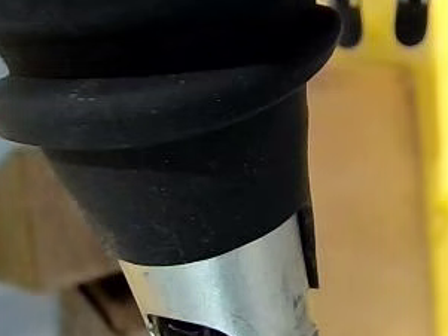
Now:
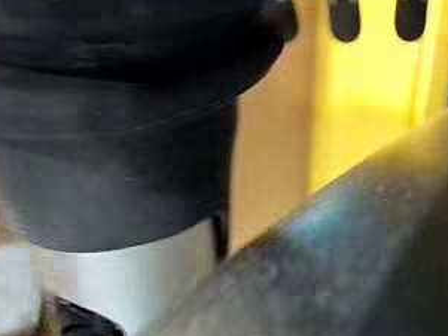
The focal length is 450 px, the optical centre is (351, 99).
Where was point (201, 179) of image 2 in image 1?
on the gripper
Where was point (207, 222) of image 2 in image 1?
on the gripper
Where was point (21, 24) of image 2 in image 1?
on the gripper
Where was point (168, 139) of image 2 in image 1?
on the gripper
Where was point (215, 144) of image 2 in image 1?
on the gripper
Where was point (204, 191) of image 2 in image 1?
on the gripper
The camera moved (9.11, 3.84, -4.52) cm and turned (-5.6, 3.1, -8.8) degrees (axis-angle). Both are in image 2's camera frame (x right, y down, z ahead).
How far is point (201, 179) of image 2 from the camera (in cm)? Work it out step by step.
In image 1: it moves with the camera, so can't triangulate
Depth by eye ≈ 7.3 cm
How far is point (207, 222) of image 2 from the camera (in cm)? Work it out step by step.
In image 1: it moves with the camera, so can't triangulate
Depth by eye ≈ 7.8 cm
